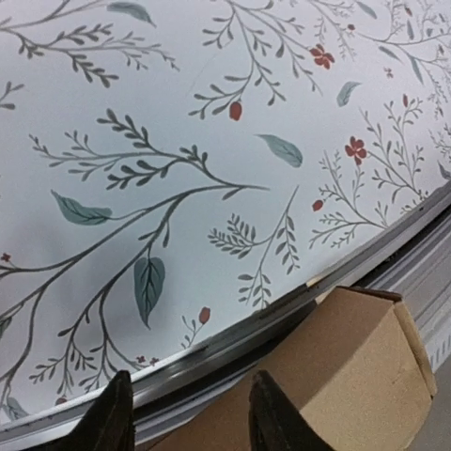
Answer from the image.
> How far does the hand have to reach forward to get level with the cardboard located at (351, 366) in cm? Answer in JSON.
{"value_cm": 2.1}
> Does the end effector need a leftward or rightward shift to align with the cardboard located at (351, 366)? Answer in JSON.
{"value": "right"}
